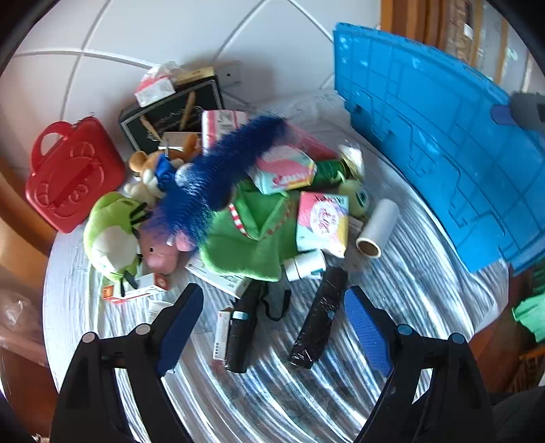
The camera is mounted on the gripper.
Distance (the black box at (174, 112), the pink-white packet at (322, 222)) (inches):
17.8
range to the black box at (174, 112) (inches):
17.0
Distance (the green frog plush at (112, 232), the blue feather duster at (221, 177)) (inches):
7.2
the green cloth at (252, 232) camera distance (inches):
11.2
